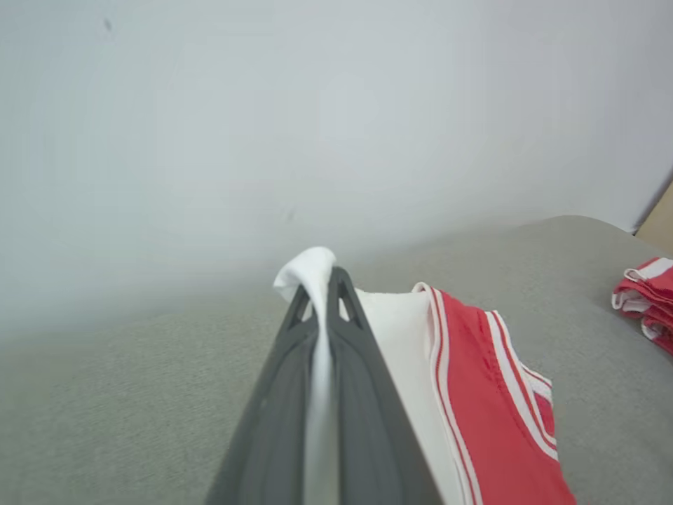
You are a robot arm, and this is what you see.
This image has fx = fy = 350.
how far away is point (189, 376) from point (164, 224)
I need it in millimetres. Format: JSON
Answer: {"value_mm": 229}
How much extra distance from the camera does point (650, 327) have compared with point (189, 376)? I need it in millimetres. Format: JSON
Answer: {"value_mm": 99}
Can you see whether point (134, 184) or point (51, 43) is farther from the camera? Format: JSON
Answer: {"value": "point (134, 184)"}
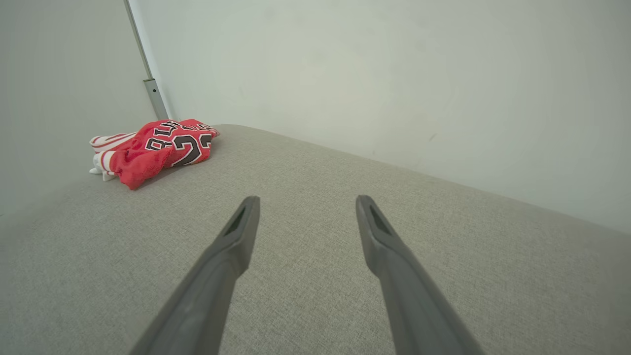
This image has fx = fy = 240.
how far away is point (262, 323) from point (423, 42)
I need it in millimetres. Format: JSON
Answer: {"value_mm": 484}
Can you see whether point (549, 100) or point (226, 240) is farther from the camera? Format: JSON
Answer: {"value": "point (549, 100)"}
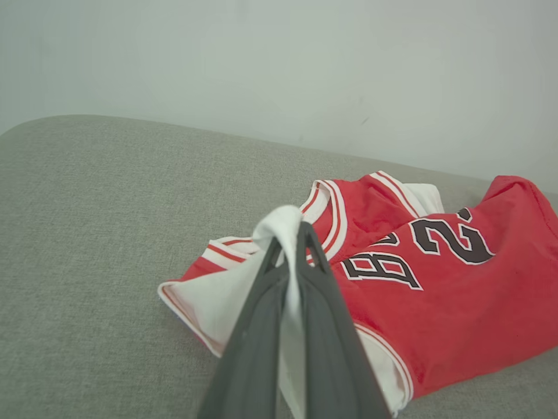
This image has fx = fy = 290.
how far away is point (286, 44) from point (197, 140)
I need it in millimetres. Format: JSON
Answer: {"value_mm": 240}
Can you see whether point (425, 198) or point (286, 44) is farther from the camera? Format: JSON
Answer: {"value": "point (286, 44)"}
